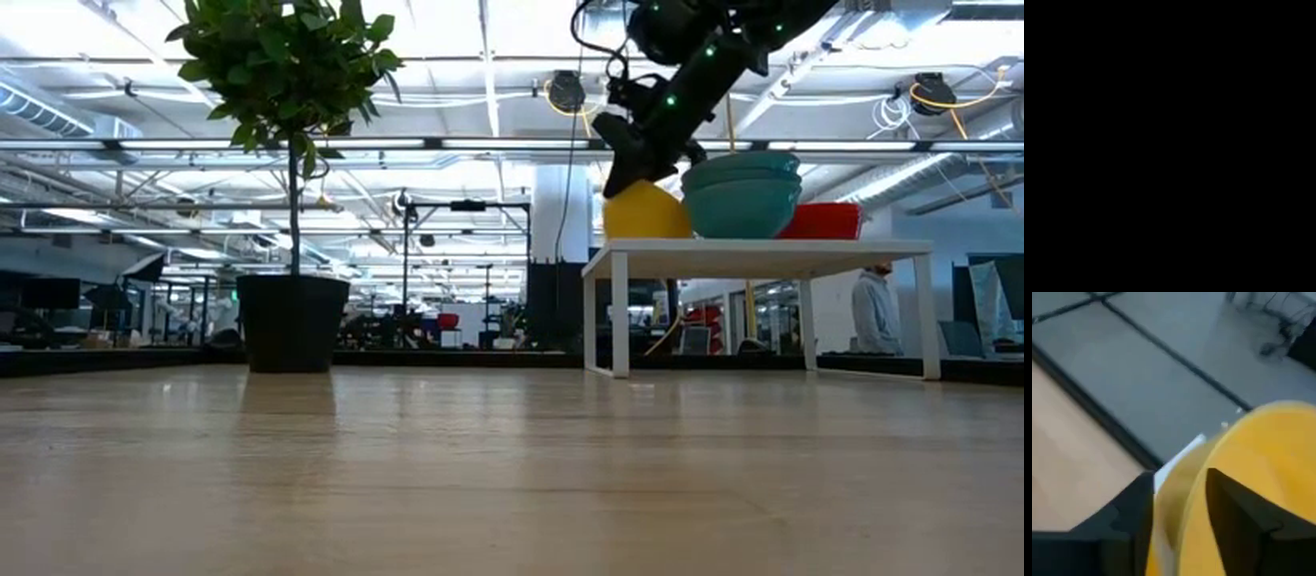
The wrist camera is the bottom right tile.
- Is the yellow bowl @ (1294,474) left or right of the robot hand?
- Right.
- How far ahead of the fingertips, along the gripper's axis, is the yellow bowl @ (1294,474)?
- Approx. 34 millimetres.
